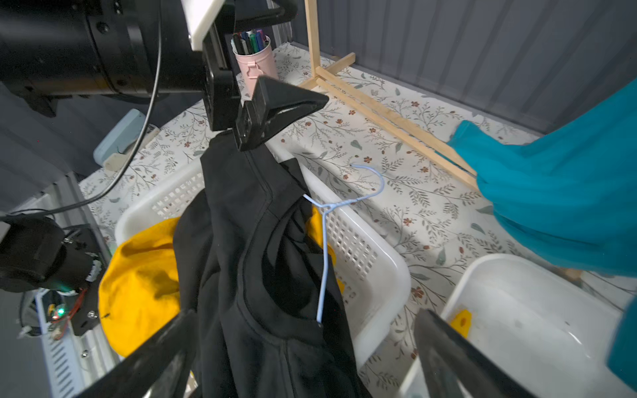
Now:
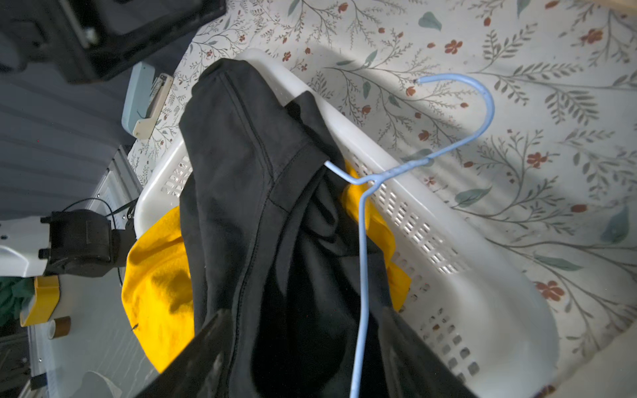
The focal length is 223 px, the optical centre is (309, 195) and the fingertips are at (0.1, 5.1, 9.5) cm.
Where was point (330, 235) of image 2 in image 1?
[300, 240]
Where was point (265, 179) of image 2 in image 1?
[266, 197]
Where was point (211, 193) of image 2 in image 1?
[224, 203]
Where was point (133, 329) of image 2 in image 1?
[103, 318]
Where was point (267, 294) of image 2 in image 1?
[263, 264]
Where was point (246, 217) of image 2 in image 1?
[247, 220]
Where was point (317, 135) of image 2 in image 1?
[299, 181]
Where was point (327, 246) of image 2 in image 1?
[299, 245]
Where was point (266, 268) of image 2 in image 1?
[261, 250]
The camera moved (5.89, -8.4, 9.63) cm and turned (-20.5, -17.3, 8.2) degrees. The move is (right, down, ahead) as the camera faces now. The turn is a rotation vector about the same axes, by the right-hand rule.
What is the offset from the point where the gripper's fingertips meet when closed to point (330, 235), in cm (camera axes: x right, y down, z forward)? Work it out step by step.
Match in image 1: (300, 240)
Lens distortion: small
Without the rotation = (300, 240) rotated by (20.5, 17.3, -8.2) degrees = (370, 155)
Shift in y = 155 - 235 = -80 px
Pixels from centre = 155 - 195 = -40 px
Depth = (focal length * move down - pixels from centre * move ahead) / shift = (223 * (-8.4) - (-40) * 9.63) / (-80) = (-1873.2 - (-385.2)) / (-80) = -1488 / (-80) = 18.6 cm
Right of the camera ≈ 1.8 cm
Down from the camera ≈ 3.1 cm
Offset = (right, down, depth) - fingertips = (1.8, 3.1, 18.6) - (0.1, 5.1, 9.5) = (1.7, -2.0, 9.1) cm
Between the fingers? no
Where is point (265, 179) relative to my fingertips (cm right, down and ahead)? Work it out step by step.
Match in image 1: (266, 197)
Lens distortion: small
Without the rotation = (266, 197) rotated by (20.5, 17.3, -8.2) degrees = (329, 116)
Shift in x = 329 - 265 = 64 px
Pixels from centre = 329 - 309 = 20 px
Depth = (focal length * move right - pixels from centre * move ahead) / shift = (223 * 5.89 - 20 * 9.63) / 64 = (1313.47 - 192.6) / 64 = 1120.87 / 64 = 17.5 cm
Right of the camera = (x - centre x) * depth / focal length = (265 - 309) * 17.5 / 223 = -3.5 cm
Down from the camera = (y - centre y) * depth / focal length = (179 - 195) * 17.5 / 223 = -1.3 cm
Offset = (right, down, depth) - fingertips = (-3.5, -1.3, 17.5) - (0.1, 5.1, 9.5) = (-3.6, -6.4, 8.0) cm
Between the fingers? no
